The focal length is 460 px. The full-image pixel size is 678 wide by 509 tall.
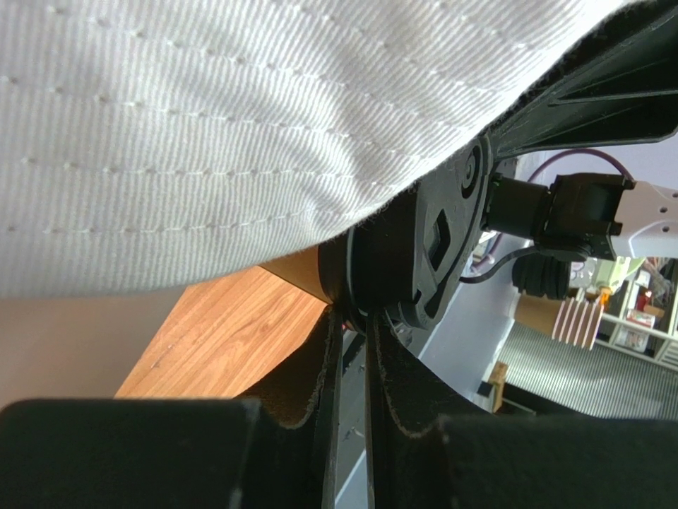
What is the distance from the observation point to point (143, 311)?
0.187 m

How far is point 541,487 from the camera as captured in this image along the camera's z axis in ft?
0.095

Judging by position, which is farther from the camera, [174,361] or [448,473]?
[174,361]

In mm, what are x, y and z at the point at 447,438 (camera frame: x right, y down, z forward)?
(7, 13, 31)

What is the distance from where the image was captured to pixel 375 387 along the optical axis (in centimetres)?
8.2

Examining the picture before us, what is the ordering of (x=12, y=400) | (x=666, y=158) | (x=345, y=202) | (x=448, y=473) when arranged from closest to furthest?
(x=448, y=473), (x=345, y=202), (x=12, y=400), (x=666, y=158)

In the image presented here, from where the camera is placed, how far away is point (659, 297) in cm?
400.4

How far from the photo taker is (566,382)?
414.3cm

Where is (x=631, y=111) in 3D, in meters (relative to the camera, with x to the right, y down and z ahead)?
(0.115, -0.056, 0.176)

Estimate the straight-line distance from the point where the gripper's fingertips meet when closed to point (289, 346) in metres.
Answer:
0.144

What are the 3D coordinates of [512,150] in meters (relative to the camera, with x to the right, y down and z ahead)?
(0.070, -0.042, 0.182)

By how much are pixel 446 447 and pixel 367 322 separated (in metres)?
0.095

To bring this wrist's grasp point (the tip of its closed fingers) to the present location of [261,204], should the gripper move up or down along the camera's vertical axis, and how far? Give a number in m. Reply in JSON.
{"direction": "up", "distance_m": 0.027}

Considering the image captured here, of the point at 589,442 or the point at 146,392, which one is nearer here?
the point at 589,442

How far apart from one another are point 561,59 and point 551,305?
797 mm

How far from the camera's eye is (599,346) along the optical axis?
4.248 meters

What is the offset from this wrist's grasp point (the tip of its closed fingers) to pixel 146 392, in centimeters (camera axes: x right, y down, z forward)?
(-8.8, 3.9, 5.1)

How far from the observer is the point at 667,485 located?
29 mm

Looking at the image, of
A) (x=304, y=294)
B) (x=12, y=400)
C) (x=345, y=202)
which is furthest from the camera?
(x=304, y=294)

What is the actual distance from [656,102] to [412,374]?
0.517 feet

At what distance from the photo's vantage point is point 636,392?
12.914ft

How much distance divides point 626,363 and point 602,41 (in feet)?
15.857

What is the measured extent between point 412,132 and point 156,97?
1.25 inches

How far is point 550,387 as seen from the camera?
4158 millimetres

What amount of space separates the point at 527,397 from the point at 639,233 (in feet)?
14.031

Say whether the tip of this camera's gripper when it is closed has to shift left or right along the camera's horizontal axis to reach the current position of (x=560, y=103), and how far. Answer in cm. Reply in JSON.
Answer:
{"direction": "right", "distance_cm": 7.6}
